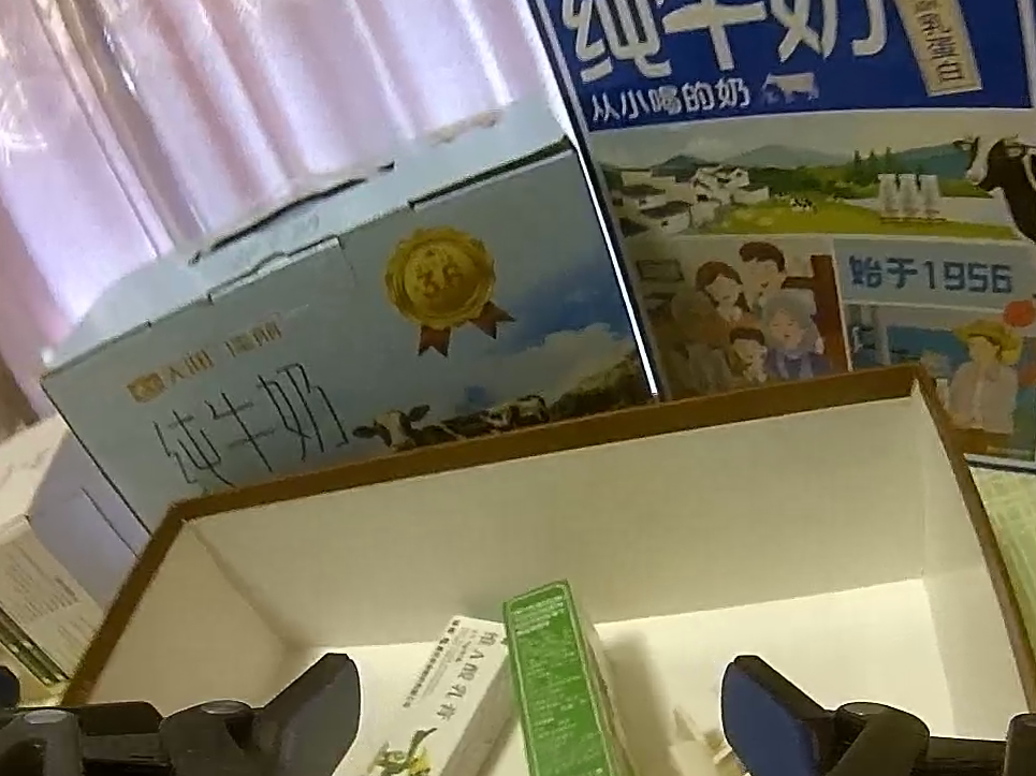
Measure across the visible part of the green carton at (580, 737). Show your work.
Actual span ≈ 3.3 cm
Edges: (525, 754), (617, 726)
Apparent span = √((617 − 525)² + (754 − 726)²) = 96 px
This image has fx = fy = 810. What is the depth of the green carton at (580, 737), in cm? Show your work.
Distance from the camera = focal length × actual span ÷ apparent span = 810 × 3.3 ÷ 96 = 27.8 cm
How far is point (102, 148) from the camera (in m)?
1.153
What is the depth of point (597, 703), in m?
0.278
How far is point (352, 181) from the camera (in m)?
0.367
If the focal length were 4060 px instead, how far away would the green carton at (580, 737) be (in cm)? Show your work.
Distance from the camera = focal length × actual span ÷ apparent span = 4060 × 3.3 ÷ 96 = 139.6 cm
